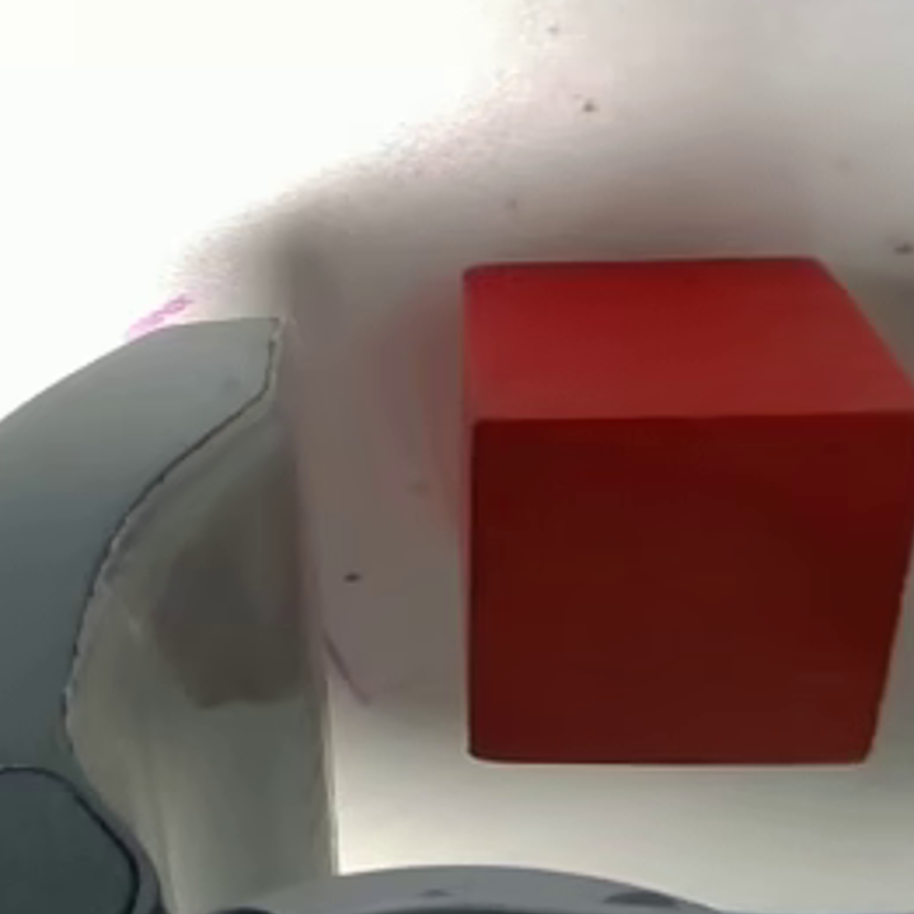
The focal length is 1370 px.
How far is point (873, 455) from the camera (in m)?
0.119
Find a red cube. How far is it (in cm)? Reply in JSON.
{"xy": [688, 511], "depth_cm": 12.3}
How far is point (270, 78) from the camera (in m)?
0.147
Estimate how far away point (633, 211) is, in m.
0.150
